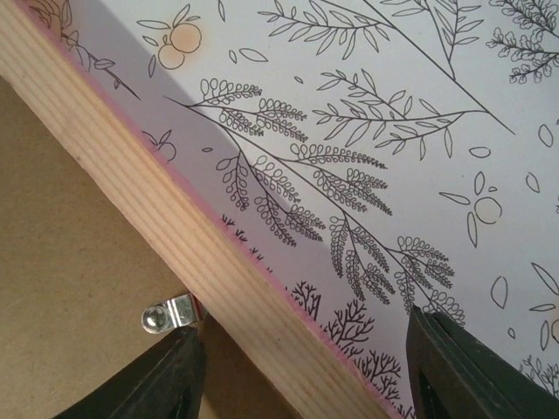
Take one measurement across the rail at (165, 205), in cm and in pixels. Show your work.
Real size ≈ 1.6 cm
Opposite edges: (137, 231), (183, 189)
Size in the image = √((183 − 137)² + (231 − 189)²) = 62 px
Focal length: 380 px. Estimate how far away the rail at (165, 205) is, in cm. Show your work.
Distance from the camera = focal length × real size ÷ size in the image = 380 × 1.6 ÷ 62 = 9.8 cm
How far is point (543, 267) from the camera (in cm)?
10.9
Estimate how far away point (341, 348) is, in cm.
10.8
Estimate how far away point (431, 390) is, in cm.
8.1
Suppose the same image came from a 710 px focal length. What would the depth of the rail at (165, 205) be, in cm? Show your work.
Distance from the camera = focal length × real size ÷ size in the image = 710 × 1.6 ÷ 62 = 18.3 cm
